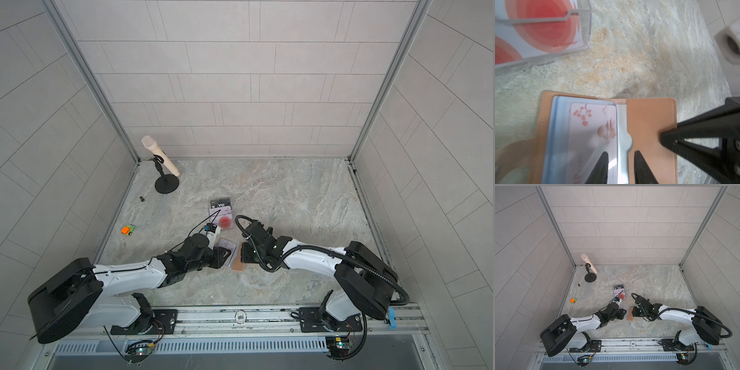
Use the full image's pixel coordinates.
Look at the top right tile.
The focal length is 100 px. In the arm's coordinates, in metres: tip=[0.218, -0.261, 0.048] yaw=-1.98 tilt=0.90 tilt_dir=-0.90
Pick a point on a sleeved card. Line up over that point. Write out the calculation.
Sleeved card: pixel (592, 124)
Spot straight below the gripper: (611, 150)
Error right in the picture ≈ -0.021 m
Error up in the picture ≈ 0.025 m
Picture right, in the arm's axes = (cos(yaw), sin(yaw)) = (cos(-1.98), sin(-1.98)) = (-0.398, -0.917)
Picture up, in the arm's axes = (-sin(yaw), cos(yaw)) = (0.917, -0.398)
Move = error right × picture right + error up × picture up = -0.021 × (-0.398, -0.917) + 0.025 × (0.917, -0.398) = (0.031, 0.009) m
Goal = tip + move = (0.218, -0.261) + (0.031, 0.009) = (0.249, -0.252) m
Distance to move = √(0.031² + 0.009²) = 0.032 m
Already lined up (within 0.02 m)? 0.032 ≥ 0.02, so no
